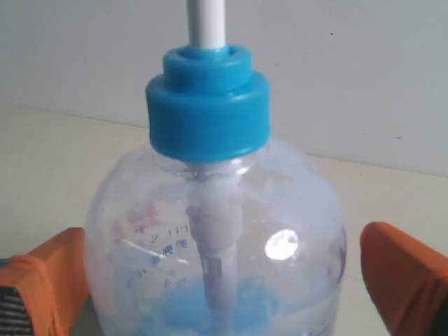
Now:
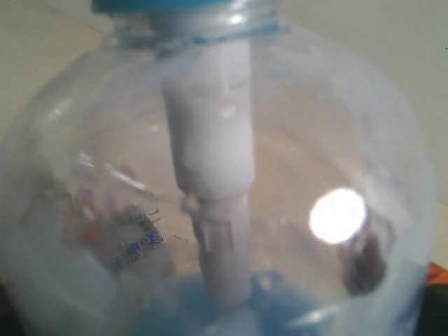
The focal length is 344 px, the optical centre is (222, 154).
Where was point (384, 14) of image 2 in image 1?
[269, 18]
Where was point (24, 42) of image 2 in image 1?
out of view
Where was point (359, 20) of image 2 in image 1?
[251, 30]
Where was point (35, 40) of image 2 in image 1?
out of view
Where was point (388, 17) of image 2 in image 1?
[273, 20]
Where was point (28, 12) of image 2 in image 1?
out of view
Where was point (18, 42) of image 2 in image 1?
out of view
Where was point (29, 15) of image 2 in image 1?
out of view
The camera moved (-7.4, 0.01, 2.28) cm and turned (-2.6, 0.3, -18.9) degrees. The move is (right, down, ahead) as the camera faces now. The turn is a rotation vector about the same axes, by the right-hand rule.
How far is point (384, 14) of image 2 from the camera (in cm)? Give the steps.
In image 1: (269, 18)
Lens distortion: small
Without the rotation = (269, 18) rotated by (2.6, -0.3, 18.9) degrees = (313, 23)
Shift in x = 313 - 384 = -71 px
Pixels from centre = 313 - 222 = 91 px
Depth = (focal length · move right - pixels from centre · move ahead) / shift = (344 · (-7.4) - 91 · 2.28) / (-71) = (-2545.6 - 207.48) / (-71) = -2753.08 / (-71) = 38.8 cm
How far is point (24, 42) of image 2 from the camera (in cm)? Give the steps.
In image 1: out of view, so can't triangulate
Depth ≈ 51.9 cm
